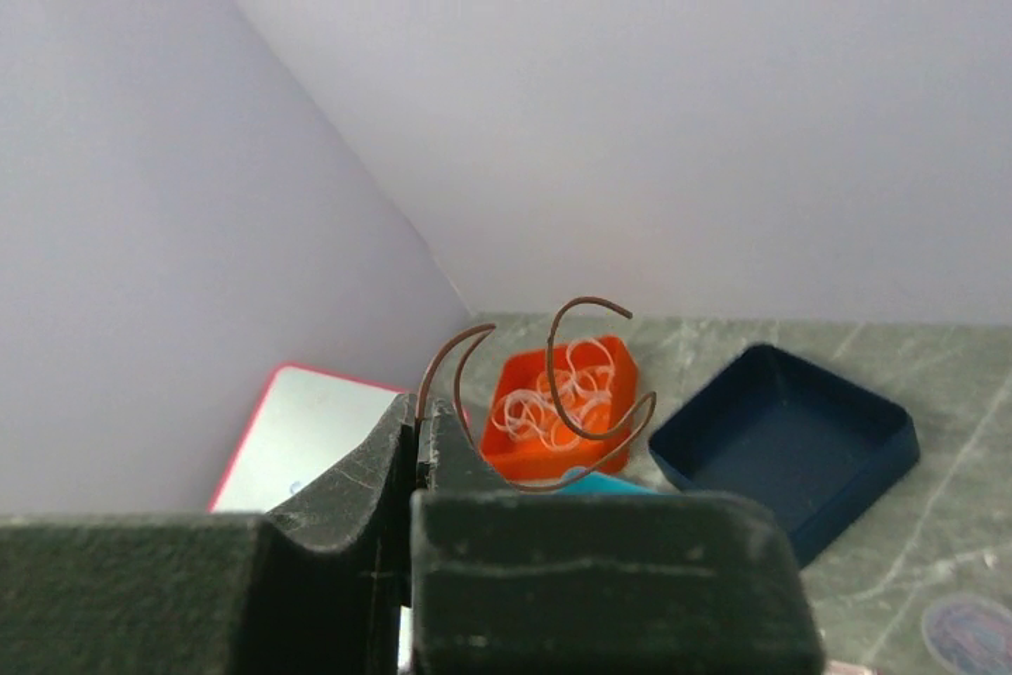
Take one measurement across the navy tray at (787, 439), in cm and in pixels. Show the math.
Physical size ≈ 19.7 cm
Opposite edges: (719, 373), (856, 518)
Size in the image = √((856 − 719)² + (518 − 373)²) = 199 px
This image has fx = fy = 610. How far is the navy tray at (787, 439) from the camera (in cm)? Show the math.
Depth = focal length × physical size / size in the image = 610 × 19.7 / 199 = 60.4 cm
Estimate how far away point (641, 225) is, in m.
0.778
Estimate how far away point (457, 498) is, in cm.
3.5
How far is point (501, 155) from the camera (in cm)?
82.0
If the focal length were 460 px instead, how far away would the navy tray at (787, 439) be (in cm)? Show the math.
Depth = focal length × physical size / size in the image = 460 × 19.7 / 199 = 45.5 cm
